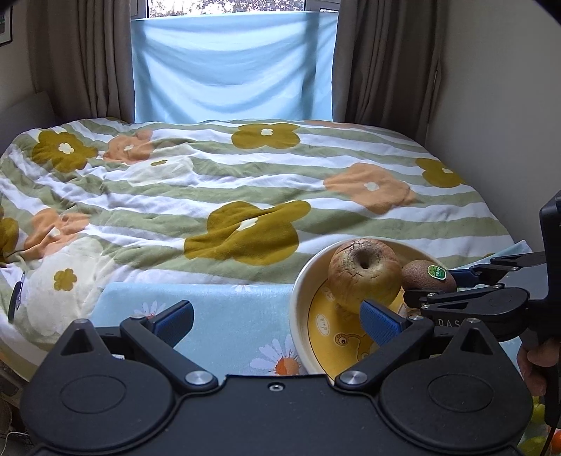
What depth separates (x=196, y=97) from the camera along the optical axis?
1248 mm

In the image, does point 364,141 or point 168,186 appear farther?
point 364,141

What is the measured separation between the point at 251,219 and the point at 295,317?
1.407 feet

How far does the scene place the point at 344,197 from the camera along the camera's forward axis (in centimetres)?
70.6

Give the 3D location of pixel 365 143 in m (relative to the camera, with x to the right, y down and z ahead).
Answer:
(0.368, -0.409, 0.981)

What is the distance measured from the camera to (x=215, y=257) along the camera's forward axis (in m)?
0.538

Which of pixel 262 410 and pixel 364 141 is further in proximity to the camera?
pixel 364 141

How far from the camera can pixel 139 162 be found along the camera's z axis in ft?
2.831

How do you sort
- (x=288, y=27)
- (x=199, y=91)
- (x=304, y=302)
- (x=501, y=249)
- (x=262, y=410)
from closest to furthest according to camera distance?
(x=262, y=410)
(x=304, y=302)
(x=501, y=249)
(x=288, y=27)
(x=199, y=91)

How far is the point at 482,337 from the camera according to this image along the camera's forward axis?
0.227 feet

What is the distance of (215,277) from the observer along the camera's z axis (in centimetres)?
50.0

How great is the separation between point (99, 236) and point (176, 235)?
0.777ft

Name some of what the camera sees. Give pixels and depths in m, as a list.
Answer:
- daisy cloth [228,309]: 0.261 m
- bowl [298,312]: 0.230 m

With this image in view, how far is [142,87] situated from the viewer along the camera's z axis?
115.3 cm

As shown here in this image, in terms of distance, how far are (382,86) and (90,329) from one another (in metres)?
1.503

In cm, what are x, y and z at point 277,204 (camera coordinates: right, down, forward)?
(0.2, -10.3, 69.1)

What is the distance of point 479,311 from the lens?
0.413ft

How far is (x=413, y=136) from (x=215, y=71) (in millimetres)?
1159
